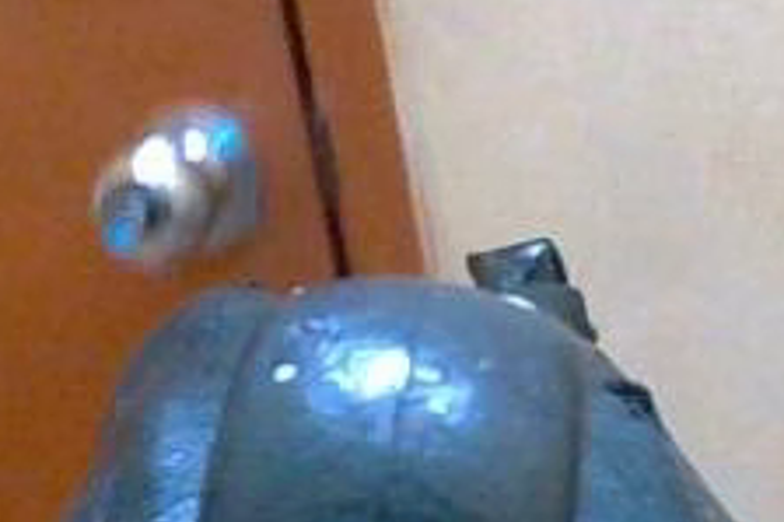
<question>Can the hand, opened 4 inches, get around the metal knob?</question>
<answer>Yes</answer>
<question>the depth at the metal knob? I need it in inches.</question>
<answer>21.2 inches</answer>
